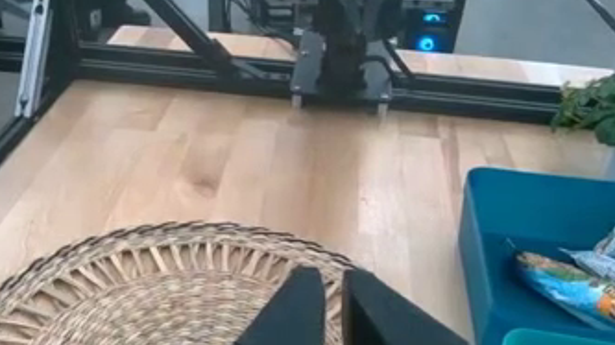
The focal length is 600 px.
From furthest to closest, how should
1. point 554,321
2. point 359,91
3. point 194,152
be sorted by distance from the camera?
point 359,91 → point 194,152 → point 554,321

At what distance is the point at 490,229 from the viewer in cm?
58.1

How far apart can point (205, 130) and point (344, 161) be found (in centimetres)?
17.0

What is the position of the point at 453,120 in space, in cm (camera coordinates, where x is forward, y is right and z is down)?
(77.8, 18.4, -6.5)

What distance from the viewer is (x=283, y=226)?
0.567m

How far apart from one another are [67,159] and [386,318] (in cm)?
61.5

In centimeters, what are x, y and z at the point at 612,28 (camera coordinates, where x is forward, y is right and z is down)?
(382.4, 187.0, -88.1)

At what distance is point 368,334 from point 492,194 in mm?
503

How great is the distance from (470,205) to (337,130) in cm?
25.2

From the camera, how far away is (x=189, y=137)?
2.284ft

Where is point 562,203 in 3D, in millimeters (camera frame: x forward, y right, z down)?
(565, 236, 30)

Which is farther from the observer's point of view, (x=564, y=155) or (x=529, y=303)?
(x=564, y=155)

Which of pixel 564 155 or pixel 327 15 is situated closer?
pixel 327 15

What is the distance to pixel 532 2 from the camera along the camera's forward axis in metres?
4.124

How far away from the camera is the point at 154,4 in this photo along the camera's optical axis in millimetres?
736

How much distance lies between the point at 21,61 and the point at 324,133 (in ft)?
1.387

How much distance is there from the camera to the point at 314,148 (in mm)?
694

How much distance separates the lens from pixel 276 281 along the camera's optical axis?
493 millimetres

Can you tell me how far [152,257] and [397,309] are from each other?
0.445 metres

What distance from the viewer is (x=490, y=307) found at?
431 mm

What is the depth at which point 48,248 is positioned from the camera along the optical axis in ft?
1.686

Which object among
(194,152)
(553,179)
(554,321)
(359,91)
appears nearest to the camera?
(554,321)

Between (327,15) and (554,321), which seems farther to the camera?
(327,15)
